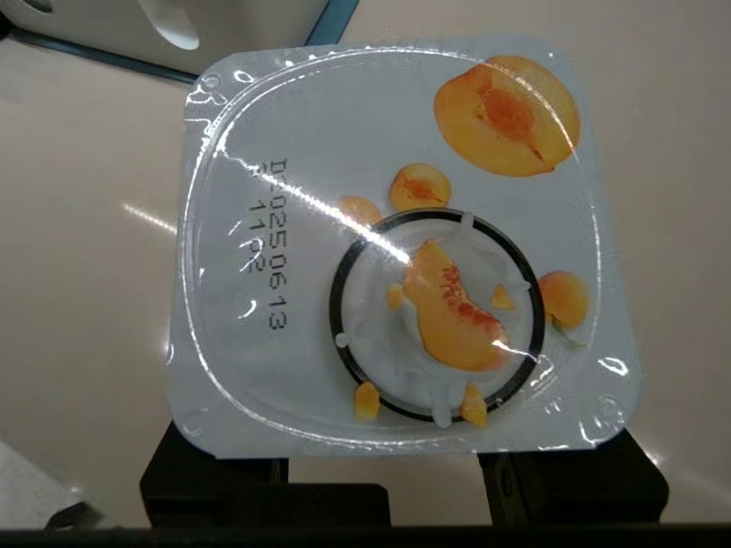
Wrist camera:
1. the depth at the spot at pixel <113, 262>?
Roughly 356 millimeters from the viewpoint.
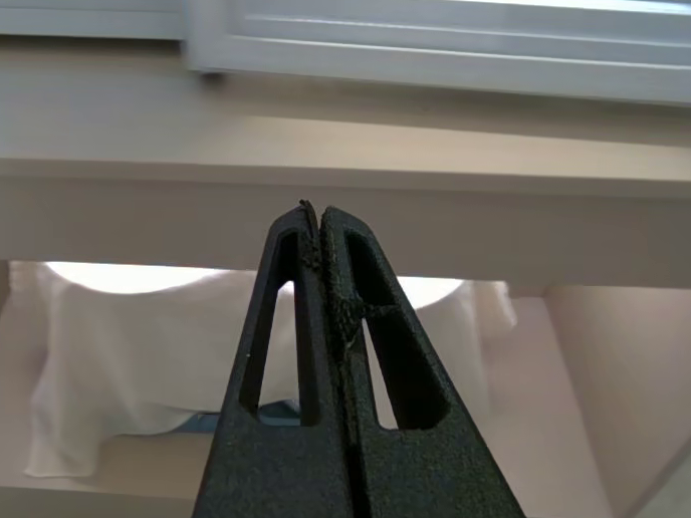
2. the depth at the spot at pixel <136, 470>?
Roughly 765 millimeters from the viewpoint.
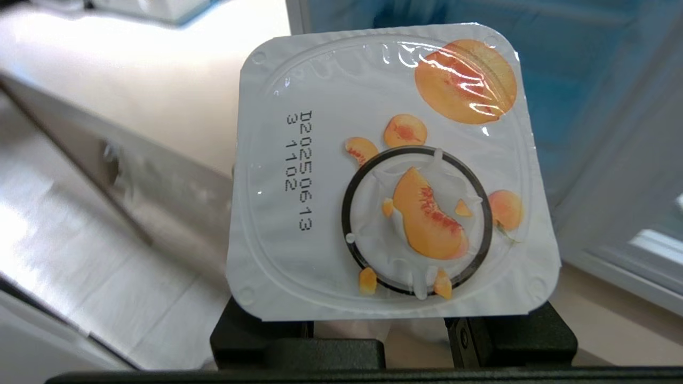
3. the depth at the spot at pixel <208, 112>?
Roughly 626 millimeters from the viewpoint.
